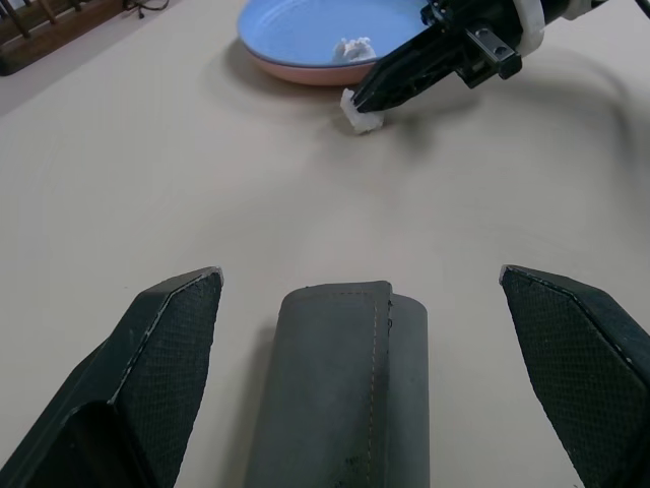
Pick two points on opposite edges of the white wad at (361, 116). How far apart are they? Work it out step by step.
Real size ~ 3.2 cm
Endpoints: (340, 102), (378, 128)
Apparent size = sqrt((378 - 340)**2 + (128 - 102)**2) = 46 px
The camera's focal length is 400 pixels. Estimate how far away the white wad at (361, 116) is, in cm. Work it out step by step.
Depth = focal length * real size / apparent size = 400 * 3.2 / 46 = 27.8 cm
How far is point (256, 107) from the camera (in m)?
0.320
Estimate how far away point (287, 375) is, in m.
0.145
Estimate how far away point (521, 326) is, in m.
0.094
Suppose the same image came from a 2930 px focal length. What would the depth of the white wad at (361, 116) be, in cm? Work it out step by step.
Depth = focal length * real size / apparent size = 2930 * 3.2 / 46 = 203.8 cm
